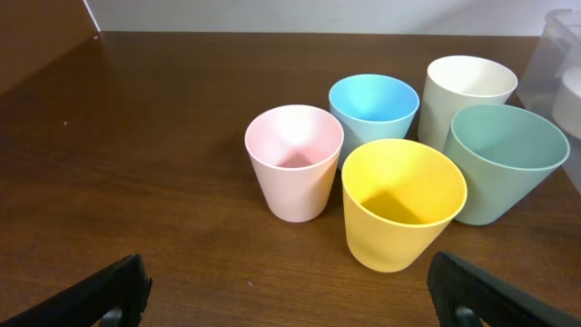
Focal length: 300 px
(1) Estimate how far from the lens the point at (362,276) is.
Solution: approximately 23.0 centimeters
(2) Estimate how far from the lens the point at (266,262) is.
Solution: approximately 24.3 centimeters
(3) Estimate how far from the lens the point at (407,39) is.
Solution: approximately 53.5 centimeters
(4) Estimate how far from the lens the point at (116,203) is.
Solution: approximately 29.8 centimeters
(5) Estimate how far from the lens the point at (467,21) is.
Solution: approximately 51.7 centimeters
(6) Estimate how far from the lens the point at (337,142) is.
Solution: approximately 23.3 centimeters
